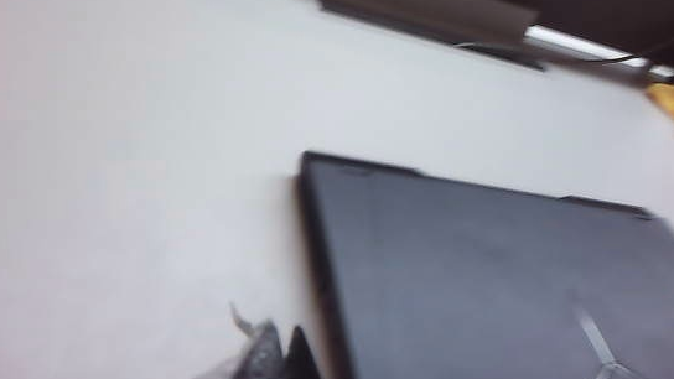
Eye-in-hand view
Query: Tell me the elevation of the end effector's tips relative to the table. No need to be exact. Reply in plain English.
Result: I'd estimate 18 centimetres.
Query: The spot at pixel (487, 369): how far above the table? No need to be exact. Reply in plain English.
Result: Its height is 2 centimetres.
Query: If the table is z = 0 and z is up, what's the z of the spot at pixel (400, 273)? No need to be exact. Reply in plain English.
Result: Its height is 2 centimetres.
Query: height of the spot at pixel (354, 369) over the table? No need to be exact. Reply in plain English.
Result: It's 2 centimetres up.
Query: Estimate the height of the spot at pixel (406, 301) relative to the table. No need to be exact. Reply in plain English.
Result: Its height is 2 centimetres.
